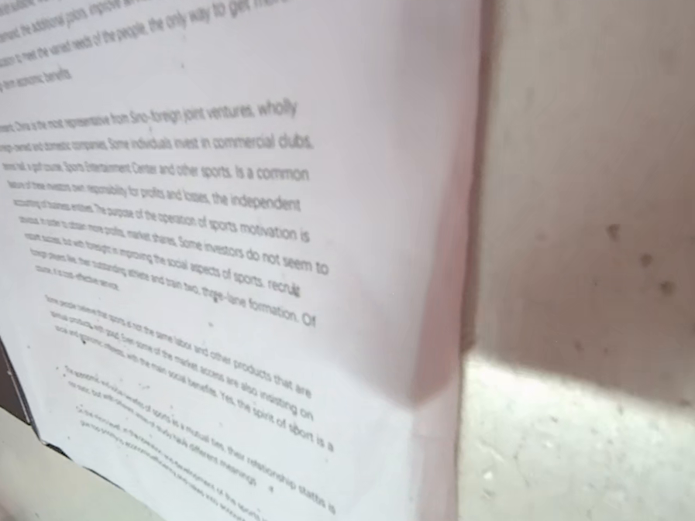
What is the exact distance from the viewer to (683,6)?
0.251 feet

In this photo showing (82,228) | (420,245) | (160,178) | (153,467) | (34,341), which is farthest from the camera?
(34,341)

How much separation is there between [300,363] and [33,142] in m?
0.114

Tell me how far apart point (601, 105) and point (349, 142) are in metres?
0.043

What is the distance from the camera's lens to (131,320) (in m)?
0.166

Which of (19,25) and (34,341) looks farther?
(34,341)

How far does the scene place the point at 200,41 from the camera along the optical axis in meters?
0.115

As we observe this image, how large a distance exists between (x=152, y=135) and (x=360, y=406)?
0.084 metres

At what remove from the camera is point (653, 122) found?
0.083 m

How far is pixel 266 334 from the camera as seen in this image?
0.134 metres

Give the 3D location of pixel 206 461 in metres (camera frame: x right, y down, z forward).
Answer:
(-0.049, 0.065, 0.171)

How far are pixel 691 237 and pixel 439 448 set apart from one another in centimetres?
6.5

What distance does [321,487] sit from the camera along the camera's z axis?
0.471 feet

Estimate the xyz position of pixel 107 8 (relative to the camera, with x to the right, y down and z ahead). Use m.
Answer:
(-0.061, -0.059, 0.127)

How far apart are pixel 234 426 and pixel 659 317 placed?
11.4cm

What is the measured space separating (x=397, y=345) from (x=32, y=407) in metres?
0.224

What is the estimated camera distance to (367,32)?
9.7 cm

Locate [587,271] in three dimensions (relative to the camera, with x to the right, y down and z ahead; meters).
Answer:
(0.040, 0.002, 0.094)

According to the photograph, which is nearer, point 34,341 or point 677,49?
point 677,49

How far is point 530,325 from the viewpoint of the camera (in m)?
0.103

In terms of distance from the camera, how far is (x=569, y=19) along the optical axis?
83 millimetres

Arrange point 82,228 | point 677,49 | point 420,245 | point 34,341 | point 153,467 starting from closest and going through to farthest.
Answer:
point 677,49, point 420,245, point 82,228, point 153,467, point 34,341
